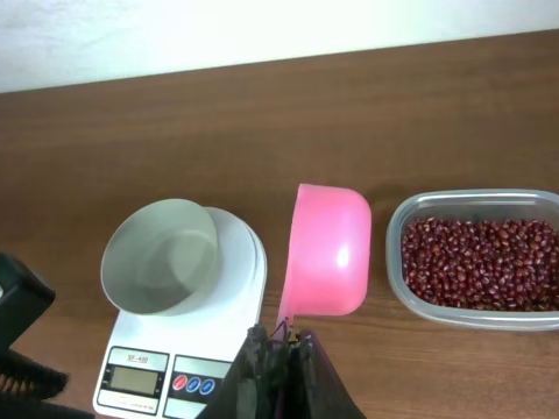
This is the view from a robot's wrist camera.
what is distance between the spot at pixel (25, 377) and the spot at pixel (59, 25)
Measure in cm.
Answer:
56.4cm
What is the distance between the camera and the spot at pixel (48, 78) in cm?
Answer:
70.2cm
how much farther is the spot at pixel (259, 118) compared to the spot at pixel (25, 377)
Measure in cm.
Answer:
29.9cm
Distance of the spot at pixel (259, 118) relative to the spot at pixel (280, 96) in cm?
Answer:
5.0cm
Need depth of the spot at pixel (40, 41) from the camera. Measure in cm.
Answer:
63.3cm
